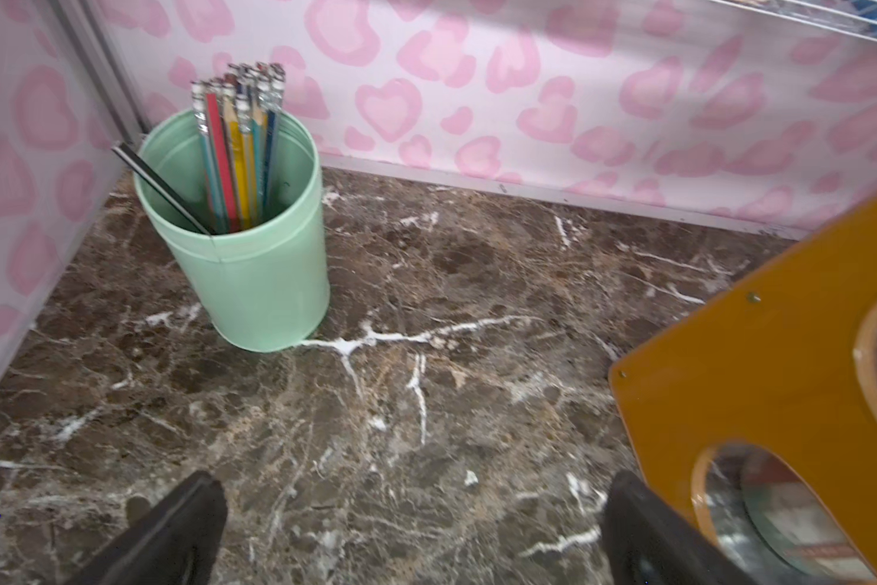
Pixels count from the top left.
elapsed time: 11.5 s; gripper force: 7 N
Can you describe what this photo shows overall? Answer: A mint-green cup full of pencils stands on a brown, white-veined marble-look surface, in front of walls covered with pink hearts. An orange panel with round cutouts comes in from the right. Blurry dark gripper fingers show along the bottom edge.
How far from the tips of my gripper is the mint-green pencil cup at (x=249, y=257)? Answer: I estimate 6.6 inches.
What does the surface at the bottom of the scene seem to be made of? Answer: Marble or marble-look stone
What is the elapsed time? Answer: 11.5 s
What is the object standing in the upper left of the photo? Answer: A mint-green cup holding pencils
